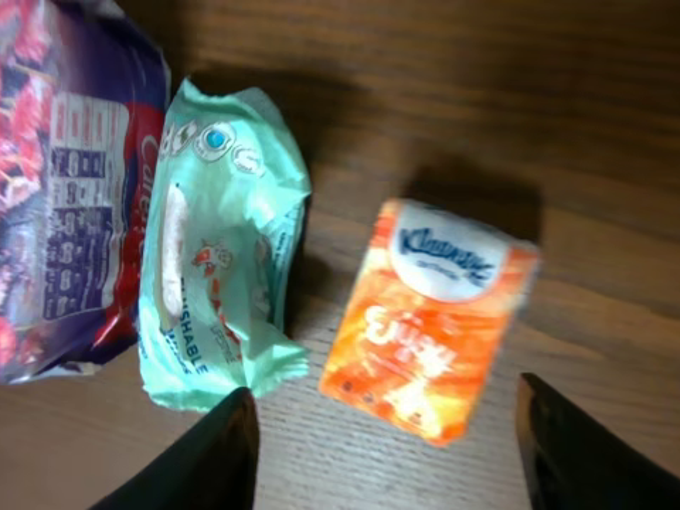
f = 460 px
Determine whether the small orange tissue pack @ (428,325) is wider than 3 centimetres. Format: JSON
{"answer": true}

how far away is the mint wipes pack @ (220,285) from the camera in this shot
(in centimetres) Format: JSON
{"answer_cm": 15.3}

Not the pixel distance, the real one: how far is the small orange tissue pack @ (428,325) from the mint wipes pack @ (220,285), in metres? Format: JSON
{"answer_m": 0.070}

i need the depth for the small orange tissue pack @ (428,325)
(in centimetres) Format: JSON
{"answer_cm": 14.7}

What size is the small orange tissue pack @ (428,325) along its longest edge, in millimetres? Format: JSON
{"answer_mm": 72}

